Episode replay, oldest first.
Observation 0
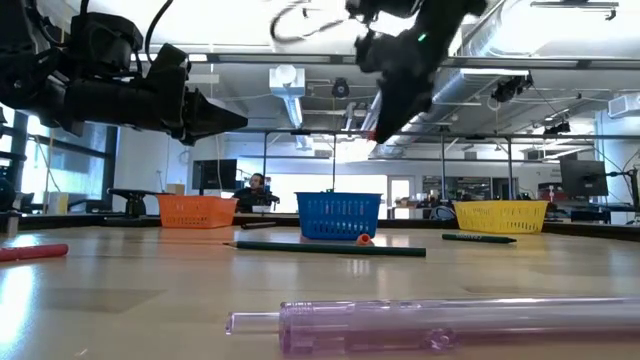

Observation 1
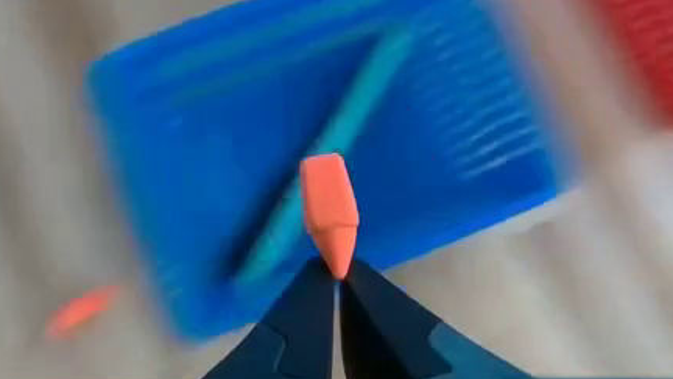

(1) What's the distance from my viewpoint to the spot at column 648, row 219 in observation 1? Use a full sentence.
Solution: Seen from the camera, the spot at column 648, row 219 in observation 1 lies at a depth of 258 mm.
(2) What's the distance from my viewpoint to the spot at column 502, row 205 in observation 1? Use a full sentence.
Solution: Relative to the camera, the spot at column 502, row 205 in observation 1 sits at a depth of 217 mm.
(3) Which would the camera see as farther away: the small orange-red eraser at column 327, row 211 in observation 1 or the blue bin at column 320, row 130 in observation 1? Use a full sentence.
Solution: Between the small orange-red eraser at column 327, row 211 in observation 1 and the blue bin at column 320, row 130 in observation 1, the object deeper in the scene is the blue bin.
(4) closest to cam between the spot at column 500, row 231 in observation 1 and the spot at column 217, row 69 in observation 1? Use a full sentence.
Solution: In the depth comparison of the spot at column 500, row 231 in observation 1 and the spot at column 217, row 69 in observation 1, the closer one is the spot at column 217, row 69 in observation 1.
